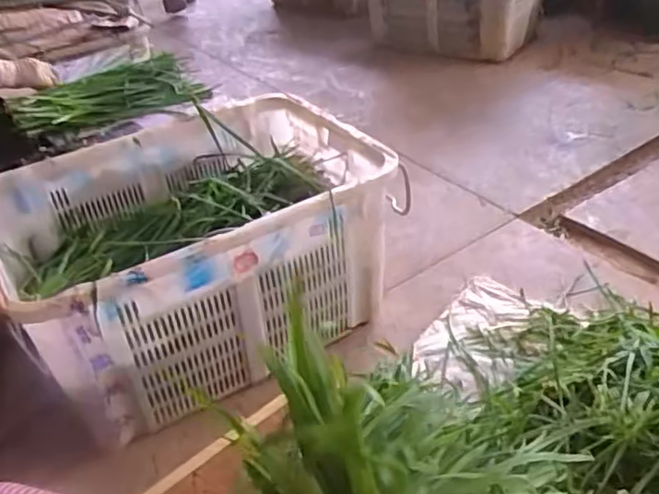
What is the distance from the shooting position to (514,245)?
4.957 ft

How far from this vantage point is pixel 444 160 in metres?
1.879

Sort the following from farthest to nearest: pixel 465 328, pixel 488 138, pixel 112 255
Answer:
1. pixel 488 138
2. pixel 465 328
3. pixel 112 255

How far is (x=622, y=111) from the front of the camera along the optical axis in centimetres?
210.7

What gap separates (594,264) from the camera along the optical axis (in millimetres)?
1449

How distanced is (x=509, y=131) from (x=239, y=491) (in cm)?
158.5

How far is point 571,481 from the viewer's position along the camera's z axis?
0.888 m

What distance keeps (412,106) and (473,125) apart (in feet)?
1.501

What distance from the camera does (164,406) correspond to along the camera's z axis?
110.8 centimetres

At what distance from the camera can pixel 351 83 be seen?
7.725 ft

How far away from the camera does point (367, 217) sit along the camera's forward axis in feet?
3.754

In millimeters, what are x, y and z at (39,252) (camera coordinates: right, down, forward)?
(-567, 12, 1265)

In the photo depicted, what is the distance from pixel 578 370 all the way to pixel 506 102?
143.0cm

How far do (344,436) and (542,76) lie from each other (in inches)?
90.02

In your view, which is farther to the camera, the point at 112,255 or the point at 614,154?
the point at 614,154

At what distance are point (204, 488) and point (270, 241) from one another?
394 millimetres

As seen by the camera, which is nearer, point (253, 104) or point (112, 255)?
point (112, 255)

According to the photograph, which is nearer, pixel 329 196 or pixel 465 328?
pixel 329 196

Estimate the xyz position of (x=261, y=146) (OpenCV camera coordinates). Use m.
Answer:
(-0.152, -0.225, 1.430)

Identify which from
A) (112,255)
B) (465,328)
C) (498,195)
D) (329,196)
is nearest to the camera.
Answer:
(329,196)

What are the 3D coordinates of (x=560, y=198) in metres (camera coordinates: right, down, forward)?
(0.612, -0.128, 1.676)

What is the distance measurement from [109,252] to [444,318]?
669 mm

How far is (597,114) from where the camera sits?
2.091 m
